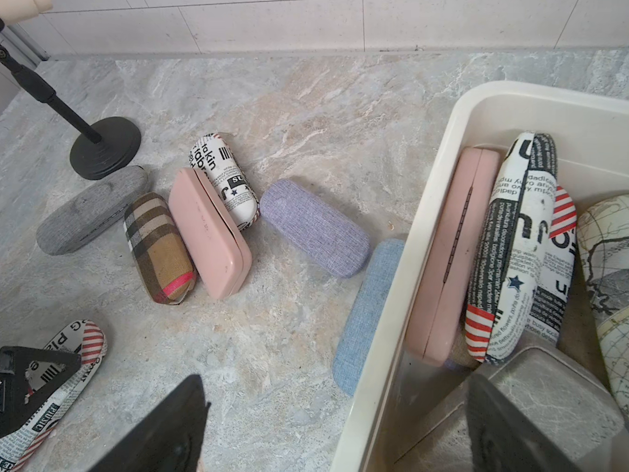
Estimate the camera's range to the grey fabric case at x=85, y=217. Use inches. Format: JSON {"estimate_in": 17}
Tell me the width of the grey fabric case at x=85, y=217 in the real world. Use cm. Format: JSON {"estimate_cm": 6}
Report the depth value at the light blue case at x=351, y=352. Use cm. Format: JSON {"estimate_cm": 31}
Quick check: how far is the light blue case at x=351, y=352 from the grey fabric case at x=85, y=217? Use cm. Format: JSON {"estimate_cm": 41}
